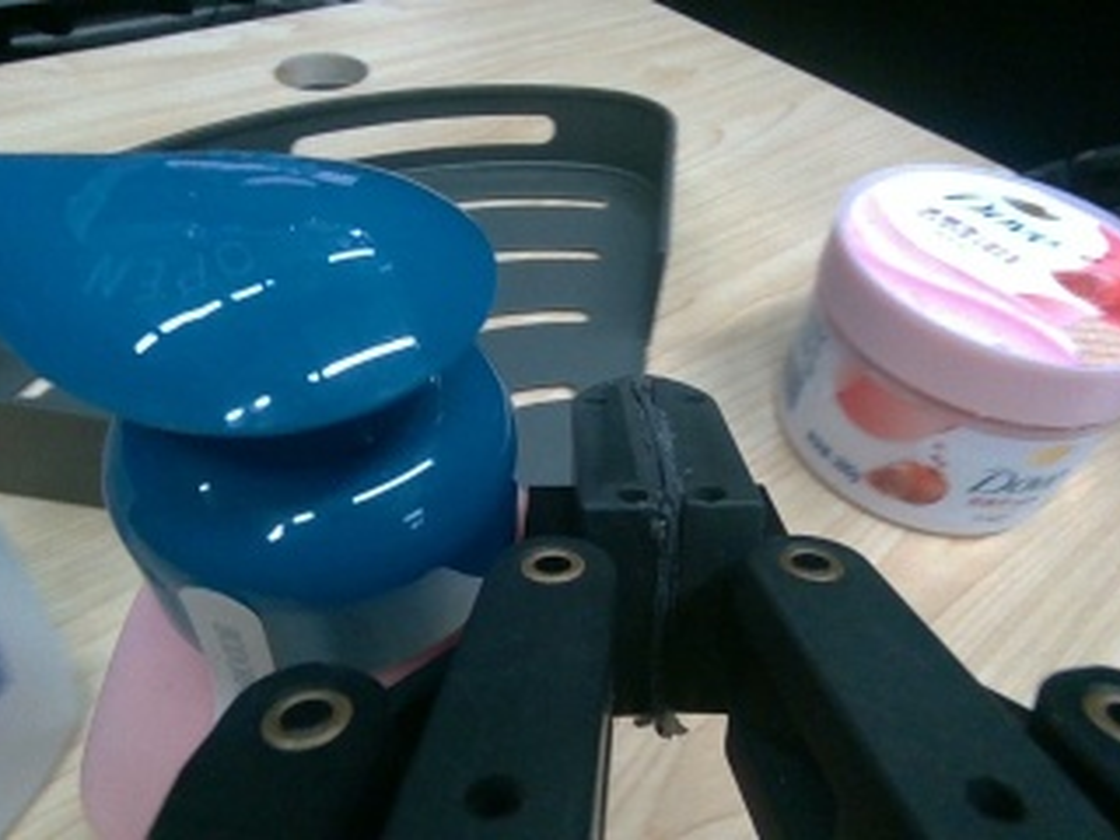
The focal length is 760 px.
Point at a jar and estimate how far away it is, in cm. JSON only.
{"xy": [1002, 323], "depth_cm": 18.5}
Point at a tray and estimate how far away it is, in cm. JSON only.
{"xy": [565, 190], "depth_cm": 34.2}
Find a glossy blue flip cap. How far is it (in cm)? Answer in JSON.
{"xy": [138, 278], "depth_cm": 6.5}
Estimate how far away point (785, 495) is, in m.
0.236
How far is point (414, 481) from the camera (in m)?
0.083
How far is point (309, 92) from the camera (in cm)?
39.8
